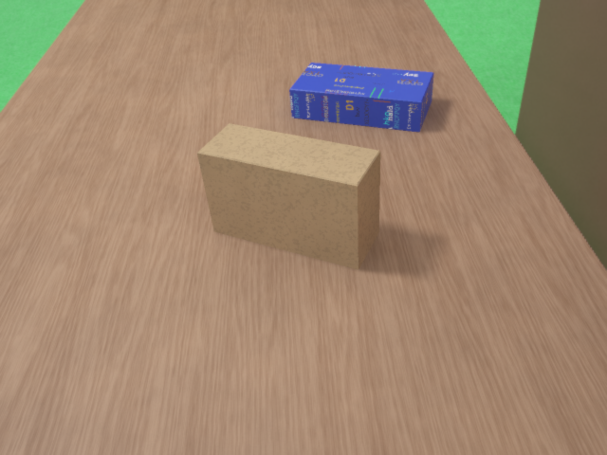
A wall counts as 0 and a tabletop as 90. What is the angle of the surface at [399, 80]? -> 90°
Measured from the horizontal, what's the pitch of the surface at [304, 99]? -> 90°
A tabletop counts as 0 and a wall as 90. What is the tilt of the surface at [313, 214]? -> 90°
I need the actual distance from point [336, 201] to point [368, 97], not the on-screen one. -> 7.7 inches
